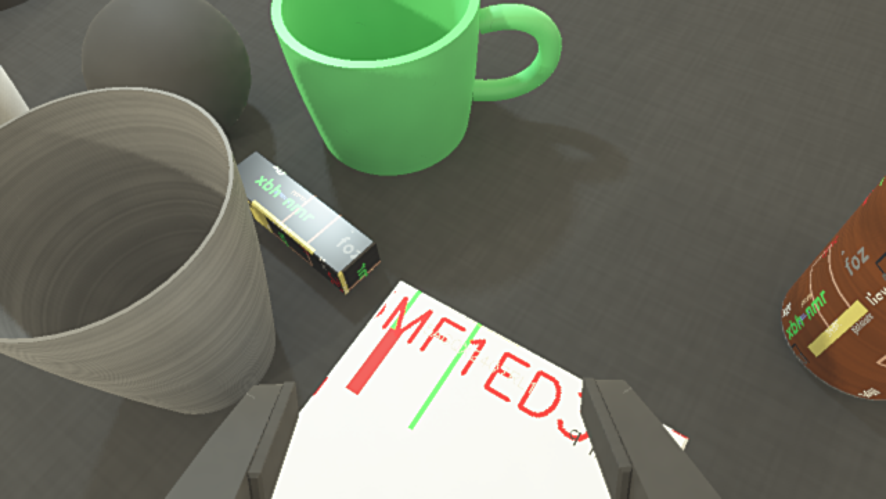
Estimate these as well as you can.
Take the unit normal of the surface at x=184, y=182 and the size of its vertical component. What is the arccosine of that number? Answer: About 81°
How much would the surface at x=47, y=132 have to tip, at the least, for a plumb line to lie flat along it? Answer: About 5°
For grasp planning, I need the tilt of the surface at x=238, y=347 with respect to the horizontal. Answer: About 80°
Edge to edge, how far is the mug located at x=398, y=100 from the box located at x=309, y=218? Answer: About 2.5 centimetres
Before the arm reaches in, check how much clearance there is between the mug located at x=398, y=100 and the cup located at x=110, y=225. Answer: About 5.9 centimetres
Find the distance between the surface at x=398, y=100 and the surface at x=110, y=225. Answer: About 11.5 centimetres
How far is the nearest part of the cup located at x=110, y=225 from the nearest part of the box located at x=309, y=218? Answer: About 2.2 centimetres
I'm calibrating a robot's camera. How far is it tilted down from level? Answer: About 57°
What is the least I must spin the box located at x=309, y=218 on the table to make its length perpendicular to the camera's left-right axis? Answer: About 43°
